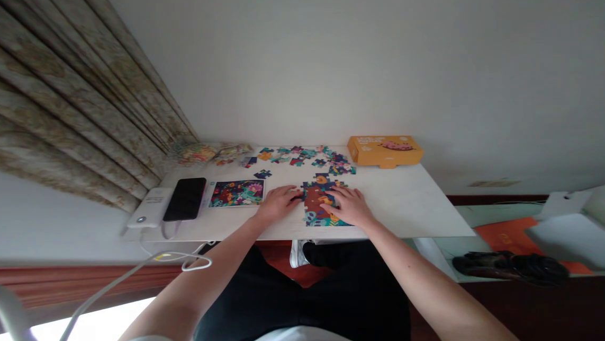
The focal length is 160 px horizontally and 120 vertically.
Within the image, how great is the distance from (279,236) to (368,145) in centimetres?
49.0

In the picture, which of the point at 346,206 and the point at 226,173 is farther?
the point at 226,173

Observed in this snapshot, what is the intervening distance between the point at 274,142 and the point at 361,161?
0.351 metres

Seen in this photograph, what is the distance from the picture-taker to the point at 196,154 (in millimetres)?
548

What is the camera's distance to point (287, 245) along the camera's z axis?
0.943 metres

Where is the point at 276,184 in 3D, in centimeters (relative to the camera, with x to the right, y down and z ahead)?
(-8.5, 6.0, 52.8)

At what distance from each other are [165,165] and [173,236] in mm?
295

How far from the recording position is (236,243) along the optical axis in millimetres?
334

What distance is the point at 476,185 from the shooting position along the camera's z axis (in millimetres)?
1165

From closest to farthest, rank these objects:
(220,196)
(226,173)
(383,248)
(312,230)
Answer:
(383,248), (312,230), (220,196), (226,173)

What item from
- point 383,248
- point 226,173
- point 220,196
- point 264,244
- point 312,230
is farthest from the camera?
point 264,244

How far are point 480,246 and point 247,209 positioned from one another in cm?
90.7

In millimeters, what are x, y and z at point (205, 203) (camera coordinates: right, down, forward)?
(-288, 129, 472)

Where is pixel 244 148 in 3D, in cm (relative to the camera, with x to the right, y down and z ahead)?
(-21.6, -10.5, 61.2)

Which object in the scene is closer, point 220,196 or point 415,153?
point 220,196

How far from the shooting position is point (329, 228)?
0.422 meters

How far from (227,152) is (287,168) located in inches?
9.13

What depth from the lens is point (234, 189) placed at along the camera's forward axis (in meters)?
0.504

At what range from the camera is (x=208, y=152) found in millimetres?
569

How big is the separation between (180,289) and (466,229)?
670mm

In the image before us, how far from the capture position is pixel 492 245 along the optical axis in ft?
2.174

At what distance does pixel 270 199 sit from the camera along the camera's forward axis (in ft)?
1.428

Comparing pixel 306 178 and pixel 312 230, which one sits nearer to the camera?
pixel 312 230
